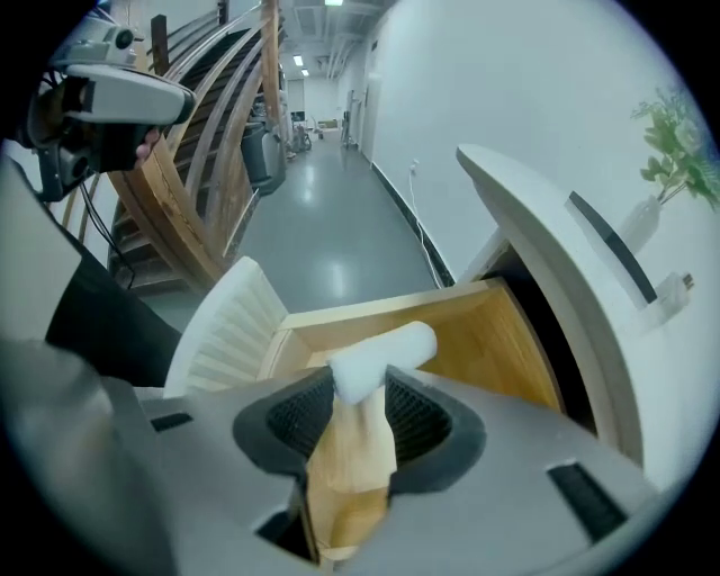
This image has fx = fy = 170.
In the comparison between the spot at pixel 340,203 and the spot at pixel 333,359, the closer to the camera is the spot at pixel 333,359.
The camera sees the spot at pixel 437,152 at a depth of 32.4 in.
The camera sees the spot at pixel 471,206 at a depth of 26.9 in.
The spot at pixel 345,231 has a depth from the camera of 48.2 in.
Measured from the camera, the spot at pixel 383,224 is 51.3 in away.
